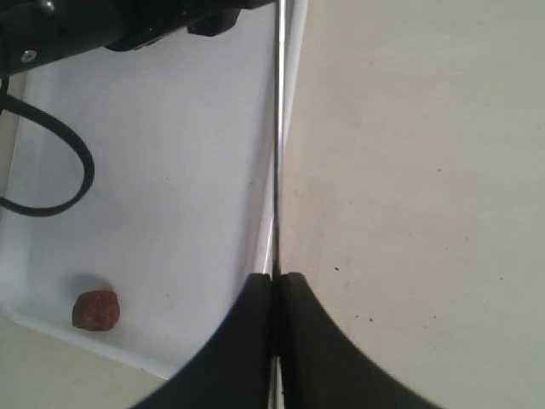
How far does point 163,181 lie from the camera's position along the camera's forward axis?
0.244 metres

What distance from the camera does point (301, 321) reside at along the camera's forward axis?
0.089 m

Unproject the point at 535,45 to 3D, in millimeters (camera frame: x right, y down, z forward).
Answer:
(111, -60, 178)

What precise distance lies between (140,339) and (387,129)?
0.582 feet

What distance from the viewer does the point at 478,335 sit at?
0.178m

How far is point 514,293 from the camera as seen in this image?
0.174 metres

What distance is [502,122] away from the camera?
18.1 cm

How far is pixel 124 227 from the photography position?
0.828 feet

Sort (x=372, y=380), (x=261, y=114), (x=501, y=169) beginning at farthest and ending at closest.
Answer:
(x=261, y=114) → (x=501, y=169) → (x=372, y=380)

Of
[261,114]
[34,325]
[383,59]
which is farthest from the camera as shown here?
[34,325]

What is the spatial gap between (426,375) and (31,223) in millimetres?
253

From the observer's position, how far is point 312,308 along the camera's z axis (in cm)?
9.5

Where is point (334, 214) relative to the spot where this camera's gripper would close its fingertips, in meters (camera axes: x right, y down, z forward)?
(0.029, -0.021, 0.085)

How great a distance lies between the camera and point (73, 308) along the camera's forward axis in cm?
24.0

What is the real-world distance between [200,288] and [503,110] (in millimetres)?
171

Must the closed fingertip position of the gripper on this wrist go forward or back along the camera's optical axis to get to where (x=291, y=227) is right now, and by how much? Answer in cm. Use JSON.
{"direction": "forward", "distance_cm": 9.3}

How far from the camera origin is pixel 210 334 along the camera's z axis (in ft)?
0.738

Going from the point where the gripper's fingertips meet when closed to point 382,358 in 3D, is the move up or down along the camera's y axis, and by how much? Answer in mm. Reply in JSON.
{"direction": "down", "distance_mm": 44}

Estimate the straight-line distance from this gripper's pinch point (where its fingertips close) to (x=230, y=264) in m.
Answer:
0.106

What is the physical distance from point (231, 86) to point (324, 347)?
17.8 cm

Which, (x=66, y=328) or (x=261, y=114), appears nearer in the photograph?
(x=261, y=114)

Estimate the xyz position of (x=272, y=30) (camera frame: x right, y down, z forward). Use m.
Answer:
(0.001, -0.084, 0.225)

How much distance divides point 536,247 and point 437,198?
0.137 feet

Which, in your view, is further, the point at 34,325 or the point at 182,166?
the point at 34,325

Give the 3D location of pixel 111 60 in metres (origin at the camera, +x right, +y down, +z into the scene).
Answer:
(-0.100, -0.080, 0.266)

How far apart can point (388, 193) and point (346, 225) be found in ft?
0.082

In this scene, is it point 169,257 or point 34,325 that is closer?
point 169,257
